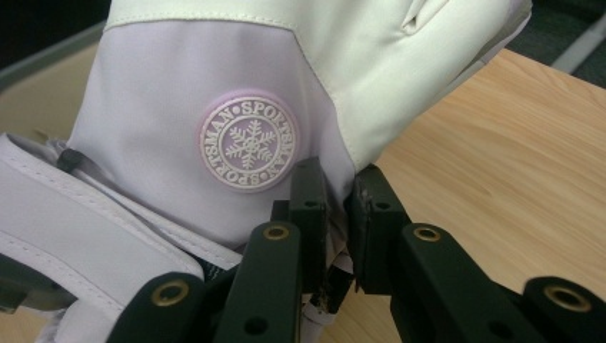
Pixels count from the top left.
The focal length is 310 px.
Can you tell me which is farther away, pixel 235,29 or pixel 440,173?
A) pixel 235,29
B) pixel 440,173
B
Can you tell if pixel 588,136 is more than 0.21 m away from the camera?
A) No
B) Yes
B
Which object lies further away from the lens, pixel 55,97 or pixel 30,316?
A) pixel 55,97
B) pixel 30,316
A
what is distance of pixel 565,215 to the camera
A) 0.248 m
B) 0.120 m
A
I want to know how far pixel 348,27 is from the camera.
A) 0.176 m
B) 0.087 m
B
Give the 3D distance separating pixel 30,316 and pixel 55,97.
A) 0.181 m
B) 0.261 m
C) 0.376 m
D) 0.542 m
A
